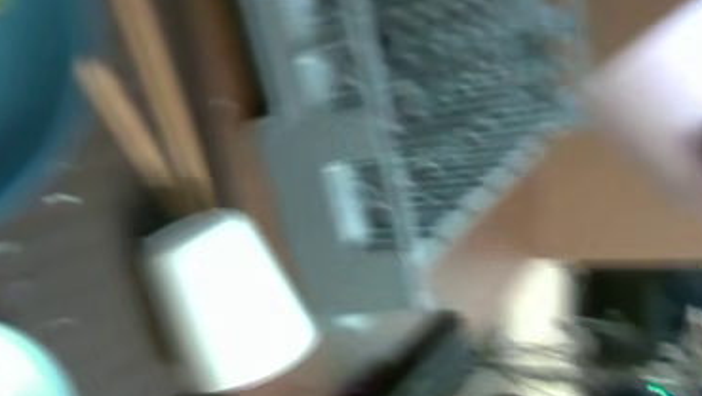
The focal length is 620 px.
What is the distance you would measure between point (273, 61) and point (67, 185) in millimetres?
151

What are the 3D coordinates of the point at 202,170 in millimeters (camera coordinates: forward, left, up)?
(384, 92, 17)

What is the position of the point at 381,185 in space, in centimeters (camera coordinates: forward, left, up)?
(39.9, -1.9, 0.7)

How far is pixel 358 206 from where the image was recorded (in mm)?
418

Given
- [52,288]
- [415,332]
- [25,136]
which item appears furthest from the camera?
[415,332]

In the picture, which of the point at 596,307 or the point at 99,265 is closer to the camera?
the point at 99,265

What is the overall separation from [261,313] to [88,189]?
0.368 ft

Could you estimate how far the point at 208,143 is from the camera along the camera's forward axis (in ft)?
1.280

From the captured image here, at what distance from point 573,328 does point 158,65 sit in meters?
3.222

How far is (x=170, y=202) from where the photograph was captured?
0.362 metres

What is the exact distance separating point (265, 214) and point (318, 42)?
0.124 m

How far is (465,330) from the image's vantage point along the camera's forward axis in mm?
654

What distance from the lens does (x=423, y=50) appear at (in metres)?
0.610

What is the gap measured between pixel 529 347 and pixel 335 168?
2.933m

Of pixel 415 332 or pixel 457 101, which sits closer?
pixel 415 332

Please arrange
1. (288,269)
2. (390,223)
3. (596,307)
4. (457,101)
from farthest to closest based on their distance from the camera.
(596,307)
(457,101)
(288,269)
(390,223)

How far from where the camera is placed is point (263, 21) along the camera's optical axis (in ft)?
1.278

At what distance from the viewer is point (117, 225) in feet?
1.089

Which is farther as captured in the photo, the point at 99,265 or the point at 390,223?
the point at 390,223

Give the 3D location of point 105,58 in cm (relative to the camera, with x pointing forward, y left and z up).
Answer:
(33.3, 13.2, 7.5)

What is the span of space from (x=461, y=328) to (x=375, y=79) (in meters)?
0.357

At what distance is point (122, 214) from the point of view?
0.336 metres

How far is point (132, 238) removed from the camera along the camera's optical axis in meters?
0.339
